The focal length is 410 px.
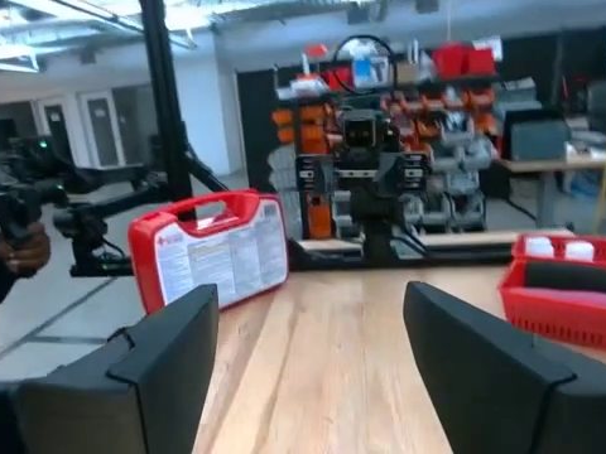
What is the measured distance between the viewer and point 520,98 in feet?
13.336

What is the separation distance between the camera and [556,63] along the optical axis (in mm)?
4152

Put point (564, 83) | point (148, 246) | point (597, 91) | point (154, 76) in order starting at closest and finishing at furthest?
point (148, 246) → point (154, 76) → point (597, 91) → point (564, 83)

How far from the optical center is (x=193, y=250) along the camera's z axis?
58.2cm

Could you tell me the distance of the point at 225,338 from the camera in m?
0.560

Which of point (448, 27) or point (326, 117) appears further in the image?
point (448, 27)

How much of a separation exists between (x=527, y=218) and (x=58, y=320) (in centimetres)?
350.2

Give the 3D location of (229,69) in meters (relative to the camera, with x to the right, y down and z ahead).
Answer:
(-0.809, -1.704, 4.388)

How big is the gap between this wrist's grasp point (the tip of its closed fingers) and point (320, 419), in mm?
337

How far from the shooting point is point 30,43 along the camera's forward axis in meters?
4.256

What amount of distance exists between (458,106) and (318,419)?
84.01 inches

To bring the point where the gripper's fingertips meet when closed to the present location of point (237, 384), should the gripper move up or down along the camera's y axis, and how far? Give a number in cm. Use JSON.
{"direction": "down", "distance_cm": 16.0}

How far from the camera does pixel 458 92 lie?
2.192 m

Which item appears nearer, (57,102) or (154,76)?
(154,76)

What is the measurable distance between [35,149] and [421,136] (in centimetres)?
187.7

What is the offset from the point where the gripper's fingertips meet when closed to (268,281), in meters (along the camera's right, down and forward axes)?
(-0.062, 0.073, 0.576)

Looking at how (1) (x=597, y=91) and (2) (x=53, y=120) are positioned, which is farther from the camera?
(2) (x=53, y=120)

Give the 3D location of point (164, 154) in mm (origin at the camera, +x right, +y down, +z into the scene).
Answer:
(-256, -134, 735)

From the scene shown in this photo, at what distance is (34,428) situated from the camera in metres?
0.036

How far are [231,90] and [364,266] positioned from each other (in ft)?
13.417

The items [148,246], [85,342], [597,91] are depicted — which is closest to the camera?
[148,246]

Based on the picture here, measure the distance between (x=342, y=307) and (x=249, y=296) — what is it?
15.1cm

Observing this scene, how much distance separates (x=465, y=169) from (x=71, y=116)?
13.992 ft

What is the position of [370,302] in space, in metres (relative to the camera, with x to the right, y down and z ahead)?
(0.102, 0.116, 0.637)

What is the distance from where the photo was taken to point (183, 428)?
2.98 inches

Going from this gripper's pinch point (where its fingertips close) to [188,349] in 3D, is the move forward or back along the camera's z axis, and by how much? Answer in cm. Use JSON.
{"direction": "back", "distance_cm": 3.2}

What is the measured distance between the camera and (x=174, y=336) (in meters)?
0.072
